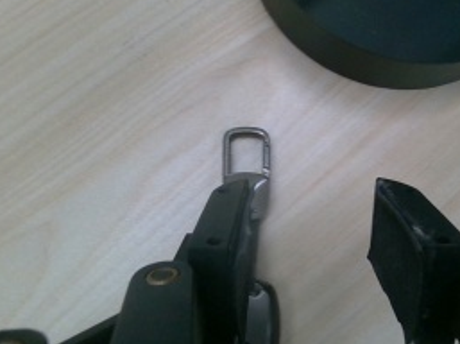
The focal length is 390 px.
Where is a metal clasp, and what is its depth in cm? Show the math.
Location: (258, 135)
Edges: (222, 173), (269, 173)
Size in pixels = 269 − 222 = 47 px
Real size ≈ 2.1 cm
Distance = focal length × real size ÷ size in pixels = 390 × 2.1 ÷ 47 = 17.4 cm
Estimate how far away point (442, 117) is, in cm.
18.5
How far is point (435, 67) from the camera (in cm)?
16.0
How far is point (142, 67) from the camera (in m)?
0.183
